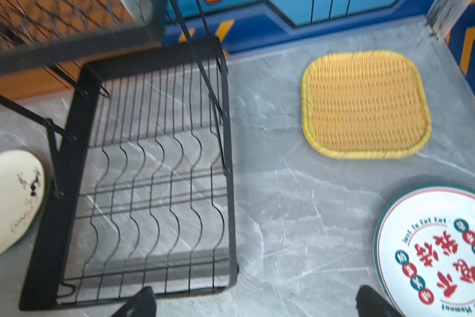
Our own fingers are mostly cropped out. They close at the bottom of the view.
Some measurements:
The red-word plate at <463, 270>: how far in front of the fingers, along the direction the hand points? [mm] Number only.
145

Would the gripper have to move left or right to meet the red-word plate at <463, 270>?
right

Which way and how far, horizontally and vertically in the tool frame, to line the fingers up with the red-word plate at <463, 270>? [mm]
279 to the right, 148 down

